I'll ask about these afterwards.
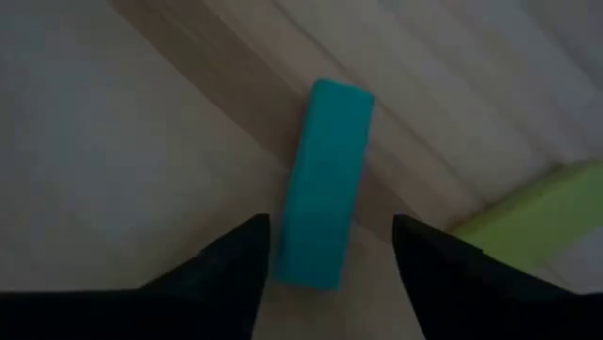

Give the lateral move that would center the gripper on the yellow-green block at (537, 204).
Right by 8.6 cm
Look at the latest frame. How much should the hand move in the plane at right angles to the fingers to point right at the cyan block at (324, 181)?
Left by 0.3 cm; up by 1.4 cm
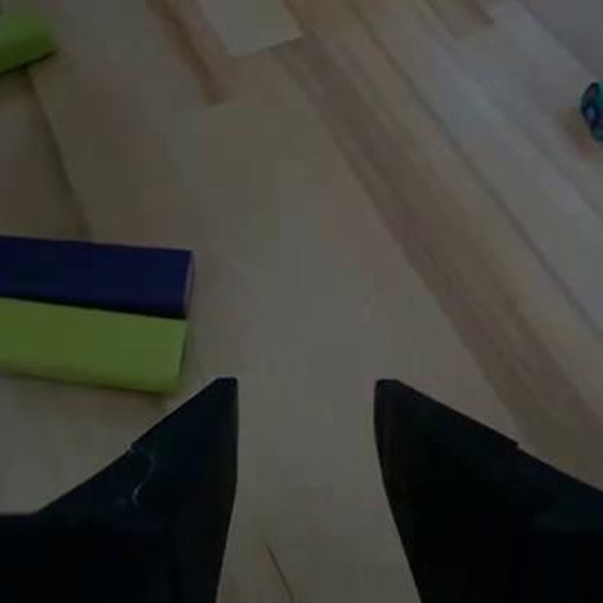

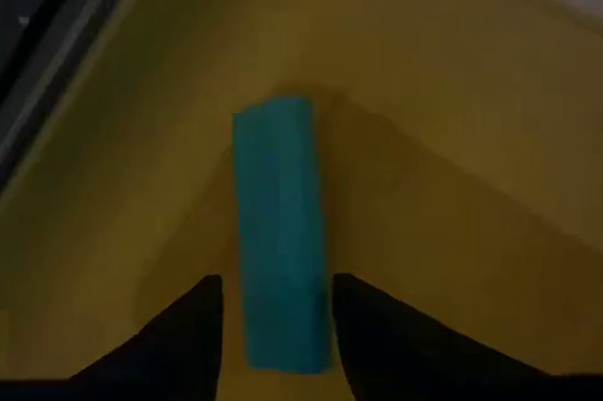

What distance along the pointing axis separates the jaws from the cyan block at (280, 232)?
1.1 cm
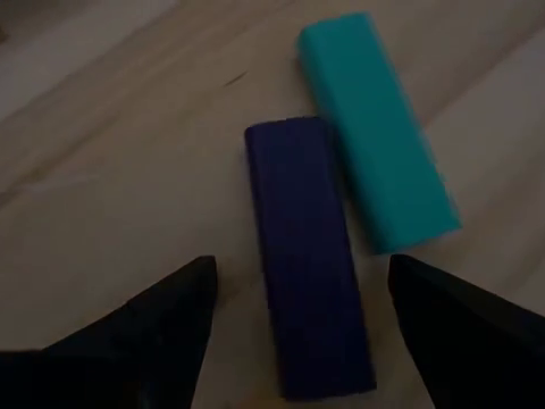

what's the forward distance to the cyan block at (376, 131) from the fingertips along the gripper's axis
1.1 cm
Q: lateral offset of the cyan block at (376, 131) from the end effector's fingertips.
Right by 2.0 cm
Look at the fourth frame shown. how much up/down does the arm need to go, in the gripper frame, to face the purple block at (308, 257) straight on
Up by 1.0 cm
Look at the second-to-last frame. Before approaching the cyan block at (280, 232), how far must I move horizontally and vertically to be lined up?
Right by 0.1 cm; up by 1.3 cm
